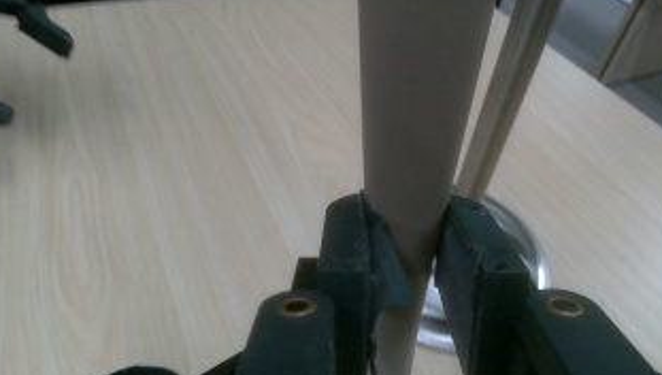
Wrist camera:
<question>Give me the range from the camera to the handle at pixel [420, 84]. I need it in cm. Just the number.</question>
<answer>7.2</answer>
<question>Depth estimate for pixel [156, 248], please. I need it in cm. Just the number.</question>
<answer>32.1</answer>
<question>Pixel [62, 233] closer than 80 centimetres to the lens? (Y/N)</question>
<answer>Y.</answer>
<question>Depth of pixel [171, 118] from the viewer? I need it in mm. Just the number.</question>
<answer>419</answer>
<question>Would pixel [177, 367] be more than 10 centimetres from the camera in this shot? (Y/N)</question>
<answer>Y.</answer>
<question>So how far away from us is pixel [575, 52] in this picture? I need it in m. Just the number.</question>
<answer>2.255</answer>
